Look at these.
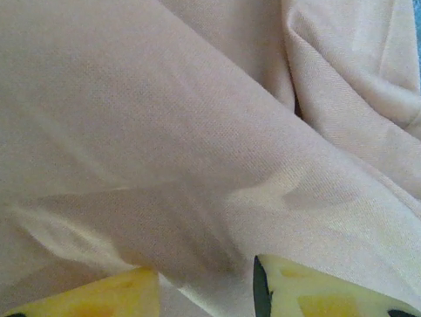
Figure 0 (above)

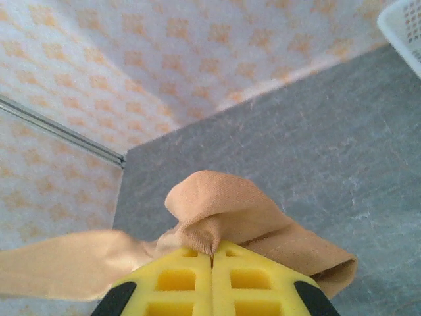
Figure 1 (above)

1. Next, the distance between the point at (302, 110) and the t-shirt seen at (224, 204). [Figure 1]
It comes to 591 mm.
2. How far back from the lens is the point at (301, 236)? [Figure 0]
Somewhere near 122 mm.
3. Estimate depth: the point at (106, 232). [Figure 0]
Approximately 100 mm.
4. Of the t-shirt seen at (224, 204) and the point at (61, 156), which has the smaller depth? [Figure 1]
The t-shirt seen at (224, 204) sits closer.
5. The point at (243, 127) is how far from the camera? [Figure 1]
It's about 712 mm away.
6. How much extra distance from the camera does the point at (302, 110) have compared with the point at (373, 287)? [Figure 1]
Roughly 215 mm.
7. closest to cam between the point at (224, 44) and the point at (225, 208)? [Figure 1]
Closer: the point at (225, 208)
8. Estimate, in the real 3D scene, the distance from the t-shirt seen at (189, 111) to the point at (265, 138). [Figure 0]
Somewhere around 24 mm.
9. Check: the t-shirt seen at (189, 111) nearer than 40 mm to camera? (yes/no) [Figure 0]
No
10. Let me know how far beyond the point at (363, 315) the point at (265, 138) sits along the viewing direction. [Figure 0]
Looks like 31 mm.
